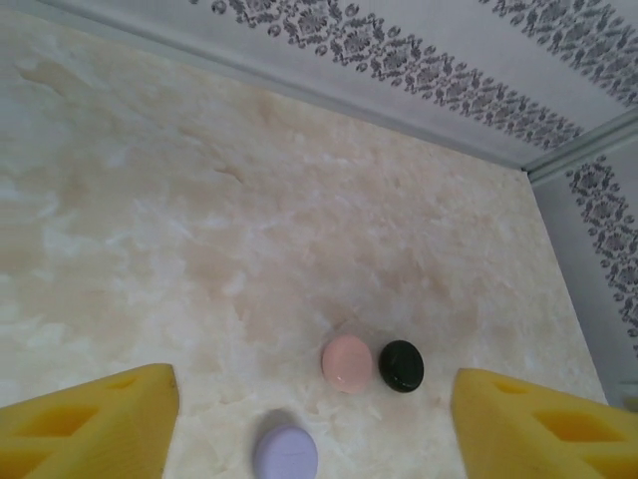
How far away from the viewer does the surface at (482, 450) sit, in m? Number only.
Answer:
0.075
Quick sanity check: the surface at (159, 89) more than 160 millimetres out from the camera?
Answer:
Yes
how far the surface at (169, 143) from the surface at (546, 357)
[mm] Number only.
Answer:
559
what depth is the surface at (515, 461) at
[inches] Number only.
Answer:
2.5
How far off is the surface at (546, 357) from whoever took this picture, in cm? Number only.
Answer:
54.8
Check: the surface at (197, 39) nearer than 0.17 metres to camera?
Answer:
No
